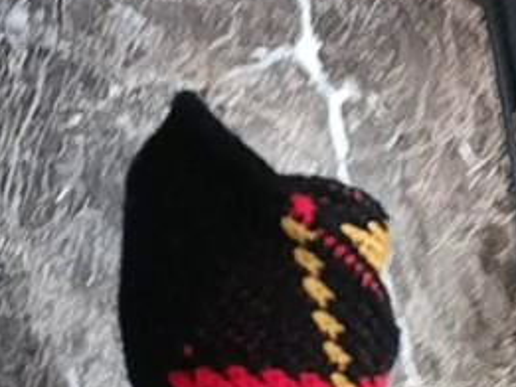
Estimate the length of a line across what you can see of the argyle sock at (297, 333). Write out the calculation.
Actual size ~ 3.2 cm
Edges: (120, 330), (397, 336)
Apparent size = sqrt((397 - 120)**2 + (336 - 330)**2) = 277 px
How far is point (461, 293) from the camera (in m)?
0.288
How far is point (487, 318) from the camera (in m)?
0.286
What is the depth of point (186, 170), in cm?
8.0
